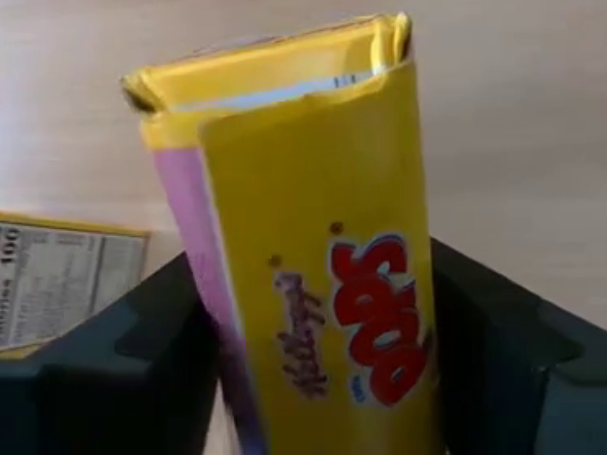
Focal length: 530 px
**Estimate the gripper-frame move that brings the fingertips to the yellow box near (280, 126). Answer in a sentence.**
From the current fingertip position, the yellow box near (280, 126) is reached by moving 0.9 centimetres left, 3.8 centimetres up and 3.7 centimetres back.

